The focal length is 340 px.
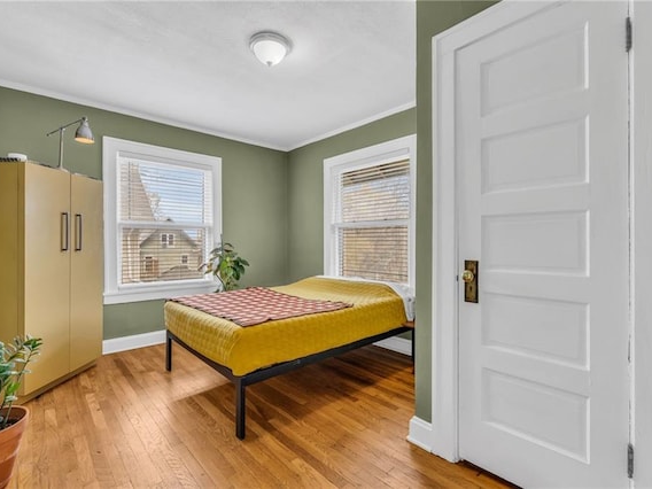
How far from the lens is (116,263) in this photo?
3.45m

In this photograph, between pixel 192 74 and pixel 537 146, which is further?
pixel 192 74

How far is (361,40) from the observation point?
2.33m

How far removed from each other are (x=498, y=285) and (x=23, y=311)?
117 inches

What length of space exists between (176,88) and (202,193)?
1380 millimetres

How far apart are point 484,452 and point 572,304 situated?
0.82 metres

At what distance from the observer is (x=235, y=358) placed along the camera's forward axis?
2.01 metres

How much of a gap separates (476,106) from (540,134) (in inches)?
12.7

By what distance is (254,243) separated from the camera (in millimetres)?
4592

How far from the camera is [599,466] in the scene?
1.33 m

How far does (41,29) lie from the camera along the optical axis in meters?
2.12

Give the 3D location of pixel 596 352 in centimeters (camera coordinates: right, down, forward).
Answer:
(102, 41, 132)

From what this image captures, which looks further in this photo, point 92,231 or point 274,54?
point 92,231

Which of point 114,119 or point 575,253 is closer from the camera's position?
point 575,253

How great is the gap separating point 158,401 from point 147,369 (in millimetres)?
717

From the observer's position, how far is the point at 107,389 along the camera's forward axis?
2.55 m

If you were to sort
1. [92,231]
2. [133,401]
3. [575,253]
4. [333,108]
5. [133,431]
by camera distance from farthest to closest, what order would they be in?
1. [333,108]
2. [92,231]
3. [133,401]
4. [133,431]
5. [575,253]

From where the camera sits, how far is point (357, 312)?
2762 mm

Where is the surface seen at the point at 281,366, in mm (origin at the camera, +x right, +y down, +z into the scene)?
(-293, 800, 2218)

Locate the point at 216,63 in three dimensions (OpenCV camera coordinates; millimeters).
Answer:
(-841, -1379, 2570)

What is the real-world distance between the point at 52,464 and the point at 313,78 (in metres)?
3.05

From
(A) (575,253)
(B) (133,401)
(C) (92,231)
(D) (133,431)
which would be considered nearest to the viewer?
(A) (575,253)

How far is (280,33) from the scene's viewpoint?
2218 mm
